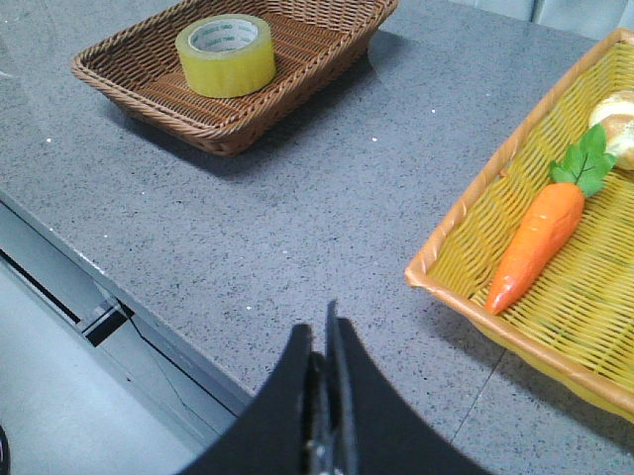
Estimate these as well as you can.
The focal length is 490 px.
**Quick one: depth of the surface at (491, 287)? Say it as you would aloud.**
Three hundred sixty-seven millimetres.

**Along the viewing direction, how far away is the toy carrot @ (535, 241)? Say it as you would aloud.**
Three hundred seventy-six millimetres.

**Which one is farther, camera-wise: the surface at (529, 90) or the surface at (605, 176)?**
The surface at (529, 90).

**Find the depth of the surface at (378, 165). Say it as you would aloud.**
Five hundred one millimetres.

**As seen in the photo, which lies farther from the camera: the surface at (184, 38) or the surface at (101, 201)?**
The surface at (184, 38).

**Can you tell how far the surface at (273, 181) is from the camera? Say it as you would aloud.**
Four hundred ninety-two millimetres.

